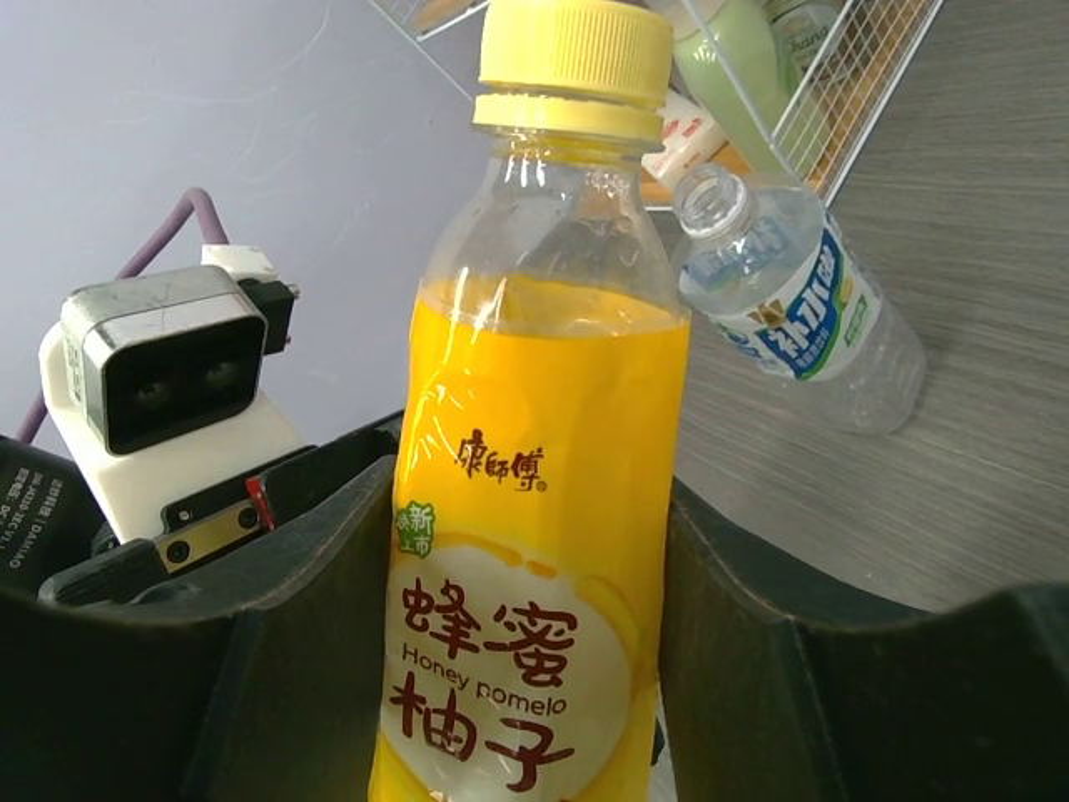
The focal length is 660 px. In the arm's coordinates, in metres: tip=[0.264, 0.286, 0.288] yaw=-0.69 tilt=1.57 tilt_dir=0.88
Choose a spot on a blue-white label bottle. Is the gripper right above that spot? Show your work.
Blue-white label bottle: pixel (794, 309)
Going straight down, the gripper lands at: (927, 712)
Gap right in the image ≈ 0.037 m (measured in the arm's xy plane; from this camera angle, the point appears left of the landing spot)
Gap up in the image ≈ 0.134 m
Image right, in the arm's axes = (cos(yaw), sin(yaw)) = (cos(-0.69), sin(-0.69)) = (0.771, -0.637)
Image up, in the arm's axes = (-sin(yaw), cos(yaw)) = (0.637, 0.771)
Move = gap right × image right + gap up × image up = 0.037 × (0.771, -0.637) + 0.134 × (0.637, 0.771) = (0.114, 0.080) m
Target = tip + move = (0.264, 0.286) + (0.114, 0.080) = (0.378, 0.366) m
Distance to move = √(0.114² + 0.080²) = 0.139 m
Lined up (within 0.02 m)? 0.139 ≥ 0.02, so no
